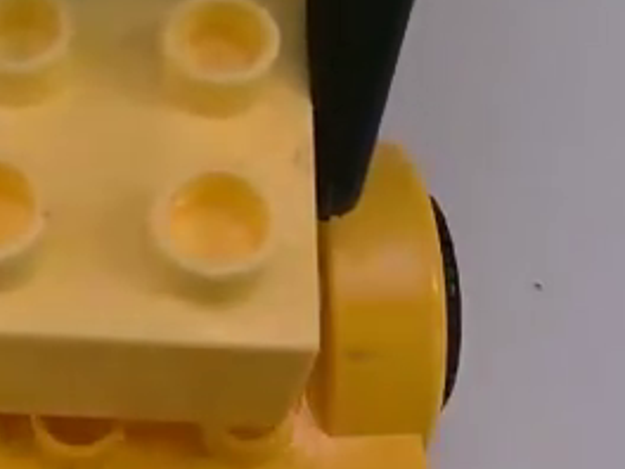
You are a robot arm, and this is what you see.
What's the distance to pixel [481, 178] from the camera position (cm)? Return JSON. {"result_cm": 14}
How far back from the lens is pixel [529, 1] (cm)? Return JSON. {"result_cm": 16}
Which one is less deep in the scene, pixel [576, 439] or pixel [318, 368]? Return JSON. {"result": "pixel [318, 368]"}
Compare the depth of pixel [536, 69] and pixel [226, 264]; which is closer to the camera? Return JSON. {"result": "pixel [226, 264]"}
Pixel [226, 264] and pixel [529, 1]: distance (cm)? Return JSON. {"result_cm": 11}
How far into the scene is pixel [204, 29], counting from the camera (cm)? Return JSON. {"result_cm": 8}
